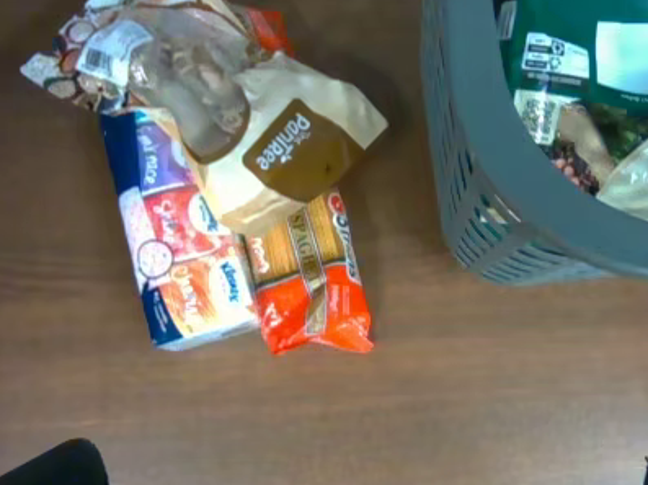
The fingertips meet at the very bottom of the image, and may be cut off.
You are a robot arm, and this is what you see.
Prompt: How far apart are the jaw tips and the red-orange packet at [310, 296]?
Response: Estimated at 0.296 m.

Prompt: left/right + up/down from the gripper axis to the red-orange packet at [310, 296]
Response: You'd move 0.060 m to the left and 0.107 m down.

